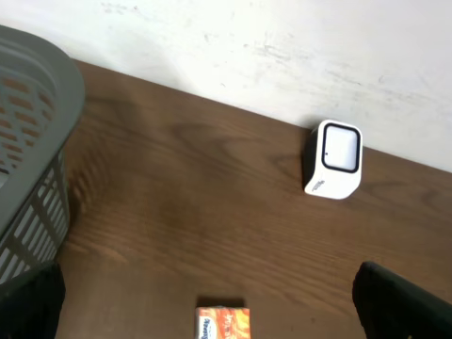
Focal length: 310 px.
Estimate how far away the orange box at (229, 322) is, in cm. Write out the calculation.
True span ~ 7.1 cm
Edges: (197, 322), (249, 322)
Span in the image = 249 - 197 = 52 px
Depth = focal length * true span / span in the image = 310 * 7.1 / 52 = 42.3 cm
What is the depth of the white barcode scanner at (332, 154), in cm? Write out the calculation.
True span ~ 14.0 cm
Edges: (330, 197), (334, 120)
Span in the image = sqrt((334 - 330)**2 + (197 - 120)**2) = 77 px
Depth = focal length * true span / span in the image = 310 * 14.0 / 77 = 56.4 cm
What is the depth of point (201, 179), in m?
0.539
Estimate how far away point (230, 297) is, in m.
0.452
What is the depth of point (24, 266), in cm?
31.9
